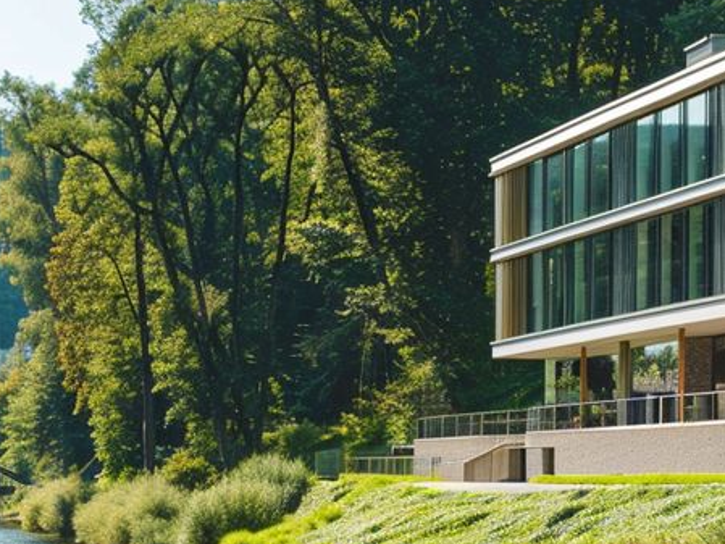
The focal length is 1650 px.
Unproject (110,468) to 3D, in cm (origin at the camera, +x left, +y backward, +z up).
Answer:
(1100, -7214, -862)

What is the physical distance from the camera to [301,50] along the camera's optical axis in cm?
5863

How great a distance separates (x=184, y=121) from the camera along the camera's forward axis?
63.4m

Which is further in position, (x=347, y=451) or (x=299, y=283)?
(x=299, y=283)

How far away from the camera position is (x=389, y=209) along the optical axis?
61.8 meters

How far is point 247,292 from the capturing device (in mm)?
65996

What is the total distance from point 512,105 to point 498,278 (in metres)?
7.91

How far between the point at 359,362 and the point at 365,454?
8779mm

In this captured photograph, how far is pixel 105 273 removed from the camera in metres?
68.5

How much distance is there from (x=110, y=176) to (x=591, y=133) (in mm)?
18751

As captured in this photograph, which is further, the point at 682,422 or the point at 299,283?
the point at 299,283

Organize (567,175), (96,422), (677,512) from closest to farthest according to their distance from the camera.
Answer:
(677,512), (567,175), (96,422)

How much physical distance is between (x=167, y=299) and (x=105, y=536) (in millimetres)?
14528

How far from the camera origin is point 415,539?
3407 centimetres

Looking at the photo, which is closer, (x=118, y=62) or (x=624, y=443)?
(x=624, y=443)

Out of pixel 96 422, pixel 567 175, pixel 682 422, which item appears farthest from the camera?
pixel 96 422

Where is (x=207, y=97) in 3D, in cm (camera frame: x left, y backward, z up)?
(579, -6222, 652)

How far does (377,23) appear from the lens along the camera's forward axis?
60.6 m

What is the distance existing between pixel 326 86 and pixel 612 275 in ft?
52.6

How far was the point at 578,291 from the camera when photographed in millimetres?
50277

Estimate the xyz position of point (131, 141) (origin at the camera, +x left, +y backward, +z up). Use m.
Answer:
(8.72, -62.87, 4.93)

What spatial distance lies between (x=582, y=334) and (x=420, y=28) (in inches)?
647

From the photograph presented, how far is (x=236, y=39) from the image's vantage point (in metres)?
57.9
